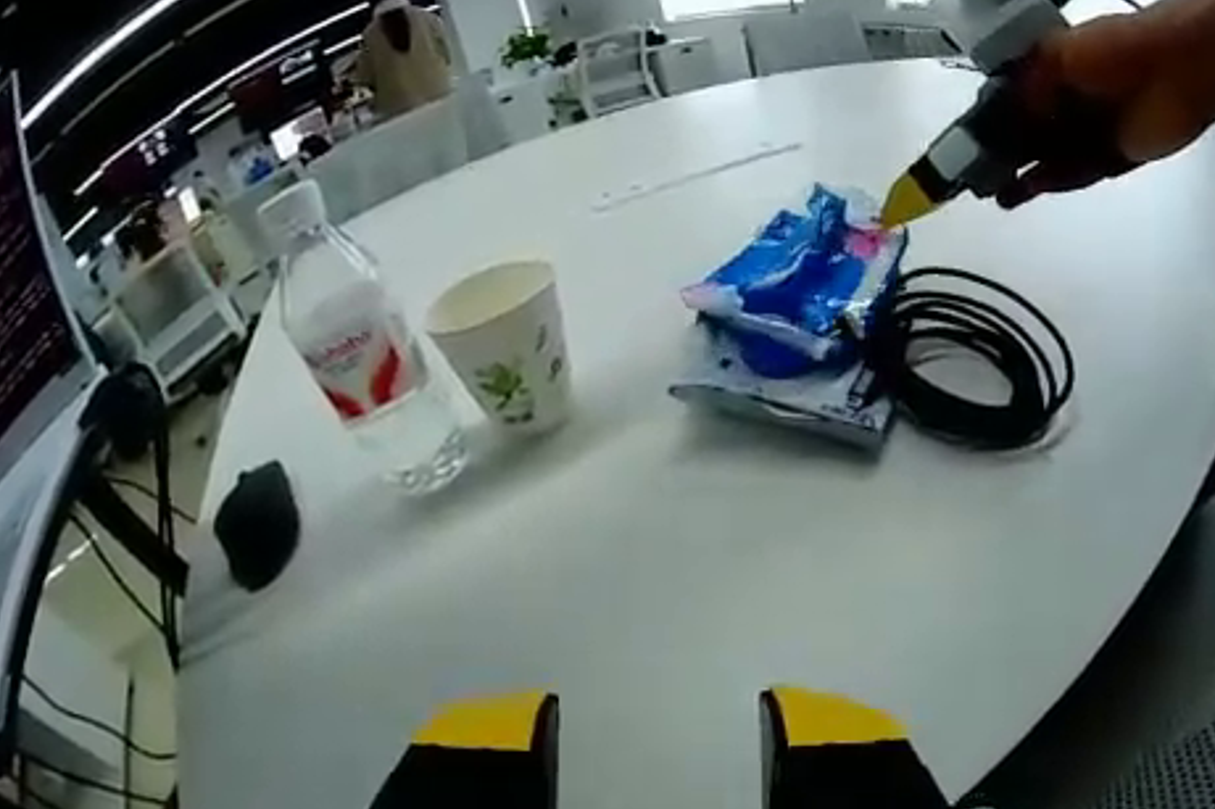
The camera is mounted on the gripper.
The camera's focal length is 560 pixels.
Before I do anything, I need to know how wide the paper cup is. Measure in cm. Return JSON.
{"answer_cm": 5.9}

please estimate depth for the black mouse
Measure in cm. Return JSON.
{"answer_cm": 27.4}

What depth does the camera see the paper cup at, in cm? Return JSON.
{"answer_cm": 24.7}

